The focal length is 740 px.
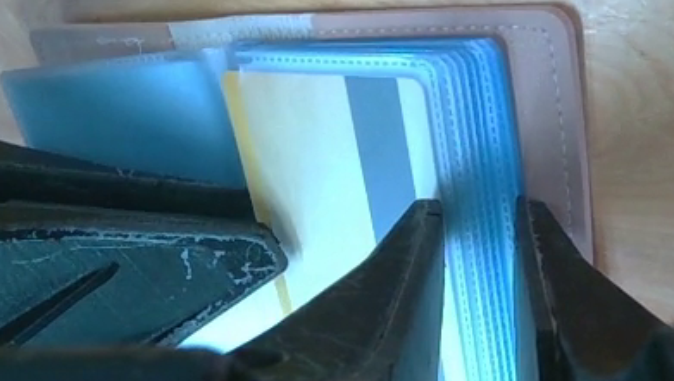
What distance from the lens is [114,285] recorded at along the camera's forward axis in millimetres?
175

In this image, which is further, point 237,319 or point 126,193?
point 237,319

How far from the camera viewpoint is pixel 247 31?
178mm

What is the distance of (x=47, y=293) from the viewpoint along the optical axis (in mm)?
173

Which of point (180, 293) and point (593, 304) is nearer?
point (593, 304)

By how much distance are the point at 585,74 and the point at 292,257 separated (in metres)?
0.085

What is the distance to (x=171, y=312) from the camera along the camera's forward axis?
7.06 inches

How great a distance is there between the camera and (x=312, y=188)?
0.170 meters

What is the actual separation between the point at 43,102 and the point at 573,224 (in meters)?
0.156

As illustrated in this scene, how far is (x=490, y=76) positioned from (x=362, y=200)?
0.042 m

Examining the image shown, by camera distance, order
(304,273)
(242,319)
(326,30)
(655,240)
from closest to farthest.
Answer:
(655,240)
(326,30)
(304,273)
(242,319)

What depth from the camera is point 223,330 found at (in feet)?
0.703

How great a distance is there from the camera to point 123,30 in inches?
8.12

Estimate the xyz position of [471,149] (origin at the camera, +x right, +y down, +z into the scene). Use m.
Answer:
(0.027, -0.008, 0.144)

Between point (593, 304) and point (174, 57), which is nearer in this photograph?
point (593, 304)

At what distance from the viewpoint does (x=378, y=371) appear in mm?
69

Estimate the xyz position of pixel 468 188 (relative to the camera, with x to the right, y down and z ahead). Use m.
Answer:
(0.027, 0.000, 0.148)

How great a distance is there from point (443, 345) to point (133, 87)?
0.344ft

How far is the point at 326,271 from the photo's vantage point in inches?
7.02

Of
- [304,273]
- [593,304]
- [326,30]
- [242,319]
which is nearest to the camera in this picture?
[593,304]

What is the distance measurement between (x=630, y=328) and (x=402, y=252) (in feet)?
0.134

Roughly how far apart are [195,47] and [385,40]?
0.059 m

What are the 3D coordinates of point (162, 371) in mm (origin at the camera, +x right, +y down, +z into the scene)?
(-8, 8, 36)
